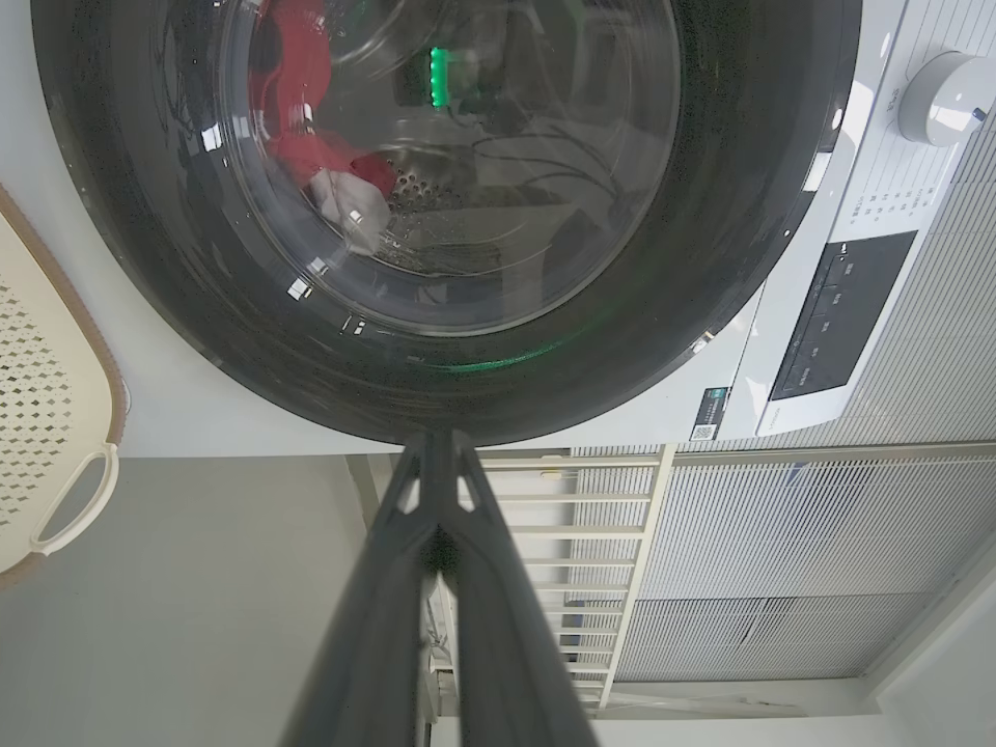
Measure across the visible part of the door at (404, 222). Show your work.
Actual size ≈ 46.4 cm
Endpoints: (94, 222), (791, 222)
Apparent size = 791 − 94 = 697 px
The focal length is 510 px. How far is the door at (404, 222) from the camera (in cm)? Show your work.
Distance = focal length × actual size / apparent size = 510 × 46.4 / 697 = 34.0 cm
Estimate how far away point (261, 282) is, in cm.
39.0
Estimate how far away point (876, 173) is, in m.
0.34
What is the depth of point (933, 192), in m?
0.35
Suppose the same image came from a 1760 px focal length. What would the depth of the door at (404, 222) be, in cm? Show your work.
Distance = focal length × actual size / apparent size = 1760 × 46.4 / 697 = 117.2 cm
